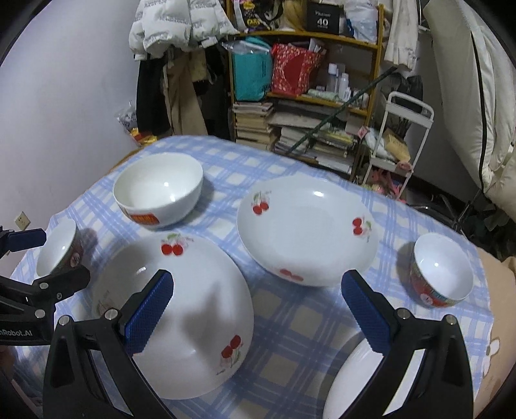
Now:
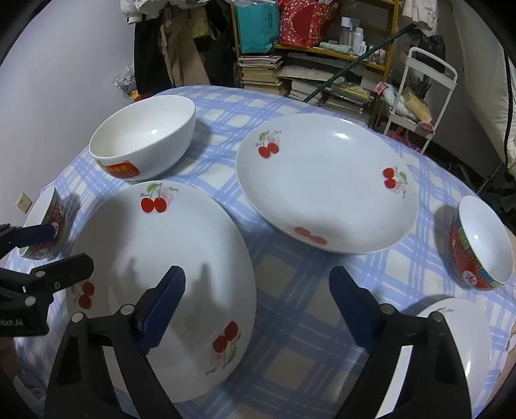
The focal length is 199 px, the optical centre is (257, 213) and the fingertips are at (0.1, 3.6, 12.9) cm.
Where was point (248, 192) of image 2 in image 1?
[245, 242]
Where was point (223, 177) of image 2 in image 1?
[226, 229]
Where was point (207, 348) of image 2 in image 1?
[217, 355]
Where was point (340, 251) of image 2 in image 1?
[314, 285]
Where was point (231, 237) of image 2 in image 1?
[234, 275]
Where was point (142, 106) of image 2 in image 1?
[154, 160]
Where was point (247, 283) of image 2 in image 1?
[247, 308]
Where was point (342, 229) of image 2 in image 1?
[316, 268]
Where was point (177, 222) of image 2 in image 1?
[191, 263]
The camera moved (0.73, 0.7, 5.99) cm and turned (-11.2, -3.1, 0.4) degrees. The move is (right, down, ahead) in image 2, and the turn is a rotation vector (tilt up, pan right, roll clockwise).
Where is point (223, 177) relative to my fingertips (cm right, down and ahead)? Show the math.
In image 1: (226, 229)
Lens distortion: small
With the camera's turn undone = (226, 229) rotated by (11.2, 3.1, -0.4) degrees = (237, 190)
Disparity in x = 237 - 223 = 14 px
Pixels from centre = 237 - 257 = -20 px
Depth = (focal length * move right - pixels from centre * move ahead) / disparity = (199 * 0.73 - (-20) * 5.99) / 14 = (145.27 - (-119.8)) / 14 = 265.07 / 14 = 18.9 cm
Right of the camera ~ -3.3 cm
Down from the camera ~ -3.6 cm
From the fingertips = (right, down, depth) - fingertips = (-3.3, -3.6, 18.9) - (0.1, 3.6, 12.9) = (-3.4, -7.2, 6.0) cm
Between the fingers? no
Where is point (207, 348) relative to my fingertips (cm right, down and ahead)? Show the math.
In image 1: (217, 355)
Lens distortion: too large to triangulate
Depth ~ 11.2 cm
Right of the camera ~ -3.4 cm
Down from the camera ~ 9.4 cm
From the fingertips = (right, down, depth) - fingertips = (-3.4, 9.4, 11.2) - (0.1, 3.6, 12.9) = (-3.5, 5.8, -1.7) cm
Between the fingers? no
